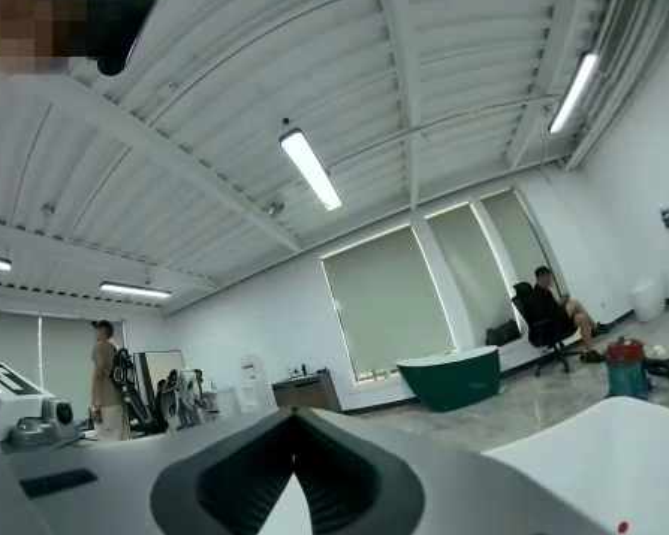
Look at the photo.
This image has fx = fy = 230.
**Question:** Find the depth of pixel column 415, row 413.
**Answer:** Looks like 2.40 metres.

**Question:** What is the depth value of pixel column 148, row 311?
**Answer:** Roughly 3.63 metres from the viewpoint.

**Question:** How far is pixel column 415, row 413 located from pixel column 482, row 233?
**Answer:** Just about 2.71 metres.

